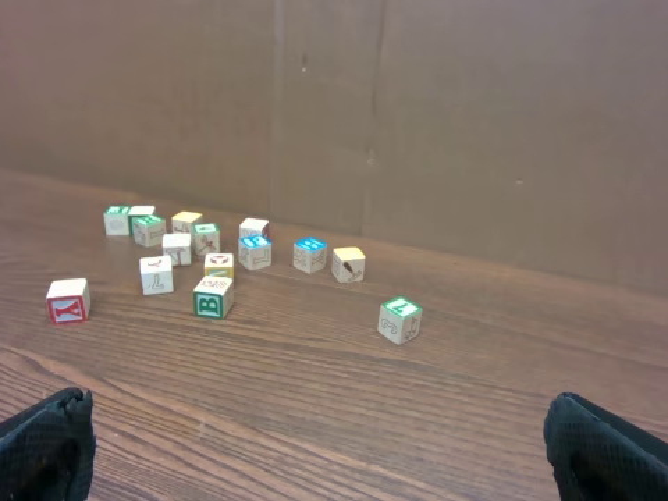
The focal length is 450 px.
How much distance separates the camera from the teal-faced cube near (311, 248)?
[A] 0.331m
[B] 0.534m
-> B
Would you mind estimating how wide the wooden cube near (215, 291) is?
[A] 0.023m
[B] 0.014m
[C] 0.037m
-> C
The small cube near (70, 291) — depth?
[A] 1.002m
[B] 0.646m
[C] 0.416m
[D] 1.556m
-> C
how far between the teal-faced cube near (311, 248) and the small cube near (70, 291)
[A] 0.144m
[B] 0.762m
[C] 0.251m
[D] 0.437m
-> C
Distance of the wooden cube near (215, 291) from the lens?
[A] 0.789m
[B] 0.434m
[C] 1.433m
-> B
